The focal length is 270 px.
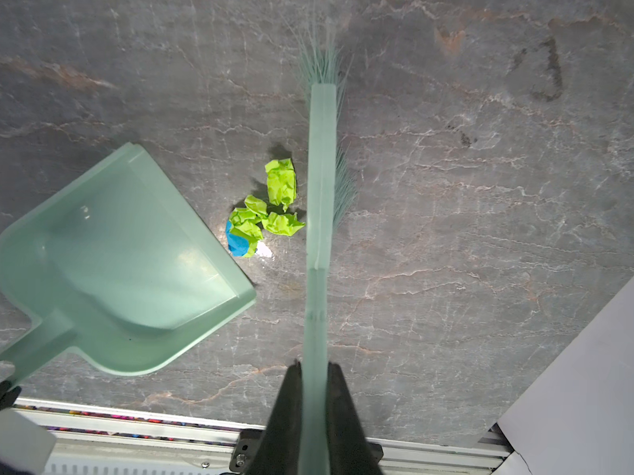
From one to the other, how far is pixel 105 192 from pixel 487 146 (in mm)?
289

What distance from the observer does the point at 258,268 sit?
0.23 m

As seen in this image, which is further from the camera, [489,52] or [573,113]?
[573,113]

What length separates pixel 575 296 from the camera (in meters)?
0.30

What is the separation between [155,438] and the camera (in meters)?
0.32

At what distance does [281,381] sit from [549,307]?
0.995ft

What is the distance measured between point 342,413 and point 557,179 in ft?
0.88

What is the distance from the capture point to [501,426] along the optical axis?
1.501ft

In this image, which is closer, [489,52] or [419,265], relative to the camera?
[489,52]

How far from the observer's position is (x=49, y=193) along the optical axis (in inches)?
7.26

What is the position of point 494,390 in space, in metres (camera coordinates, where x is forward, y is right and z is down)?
(0.355, 0.229, 0.185)

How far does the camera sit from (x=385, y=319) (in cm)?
27.6

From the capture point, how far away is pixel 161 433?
31.8 cm

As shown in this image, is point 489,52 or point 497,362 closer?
point 489,52

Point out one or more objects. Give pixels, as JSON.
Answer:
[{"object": "brush", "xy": [321, 164]}]

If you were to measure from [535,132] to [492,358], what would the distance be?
24.3cm

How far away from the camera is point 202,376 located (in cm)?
27.9

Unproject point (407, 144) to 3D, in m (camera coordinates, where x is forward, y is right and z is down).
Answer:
(0.201, 0.068, -0.066)
